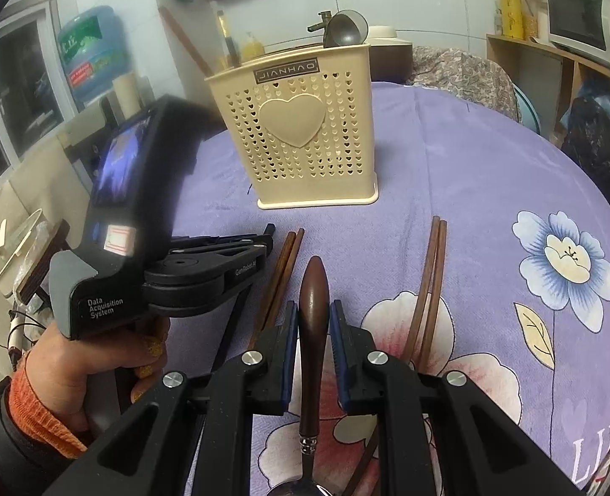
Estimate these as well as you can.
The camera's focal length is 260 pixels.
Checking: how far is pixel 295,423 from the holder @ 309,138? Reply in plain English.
Best guess: 22 cm.
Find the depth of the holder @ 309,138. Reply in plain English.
About 21 cm.
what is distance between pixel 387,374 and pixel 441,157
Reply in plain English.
Estimated: 30 cm.
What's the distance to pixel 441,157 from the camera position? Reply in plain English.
I'd say 29 cm.
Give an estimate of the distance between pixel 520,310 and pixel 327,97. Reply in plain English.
I get 22 cm.
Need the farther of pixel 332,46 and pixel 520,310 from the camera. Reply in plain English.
Pixel 332,46.
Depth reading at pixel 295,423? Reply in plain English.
13 cm.
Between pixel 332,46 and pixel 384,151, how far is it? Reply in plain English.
Around 17 cm, point to point.
